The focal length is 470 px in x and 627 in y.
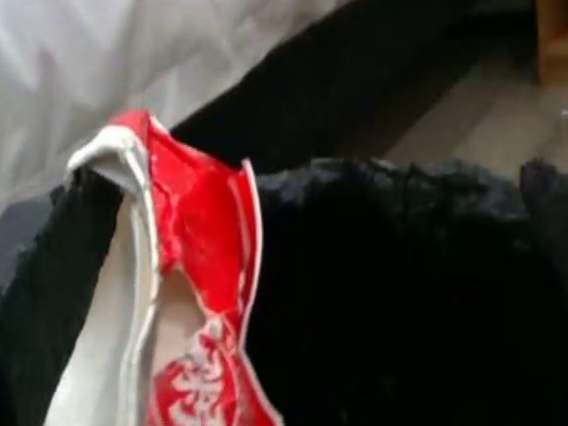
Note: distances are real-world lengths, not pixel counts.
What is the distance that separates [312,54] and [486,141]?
0.49 metres

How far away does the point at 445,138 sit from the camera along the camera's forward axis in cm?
107.5

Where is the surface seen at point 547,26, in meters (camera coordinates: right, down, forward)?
(0.618, -0.329, 1.081)

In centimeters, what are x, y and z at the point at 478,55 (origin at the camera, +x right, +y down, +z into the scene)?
(59.0, -35.9, 140.3)

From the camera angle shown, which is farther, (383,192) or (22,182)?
(22,182)

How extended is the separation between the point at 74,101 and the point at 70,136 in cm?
2.6

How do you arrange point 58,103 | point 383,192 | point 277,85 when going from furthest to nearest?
point 277,85 > point 58,103 > point 383,192

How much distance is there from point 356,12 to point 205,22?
359 mm

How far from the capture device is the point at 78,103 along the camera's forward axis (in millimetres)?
451

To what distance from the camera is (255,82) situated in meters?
0.66

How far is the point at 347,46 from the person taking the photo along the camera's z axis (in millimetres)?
783

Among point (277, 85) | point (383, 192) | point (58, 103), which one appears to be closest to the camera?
point (383, 192)

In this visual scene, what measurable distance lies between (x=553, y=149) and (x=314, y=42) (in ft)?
1.71

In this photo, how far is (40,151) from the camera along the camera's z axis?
1.449 feet

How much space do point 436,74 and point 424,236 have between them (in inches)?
49.69

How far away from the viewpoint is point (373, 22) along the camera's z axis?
0.82 metres

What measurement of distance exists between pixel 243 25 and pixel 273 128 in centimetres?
16.2

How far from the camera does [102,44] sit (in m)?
0.45

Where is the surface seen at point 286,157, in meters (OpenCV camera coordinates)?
(0.003, -0.064, 0.722)

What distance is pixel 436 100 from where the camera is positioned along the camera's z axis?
124.4 cm

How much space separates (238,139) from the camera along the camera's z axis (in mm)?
650

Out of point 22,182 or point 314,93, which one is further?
point 314,93
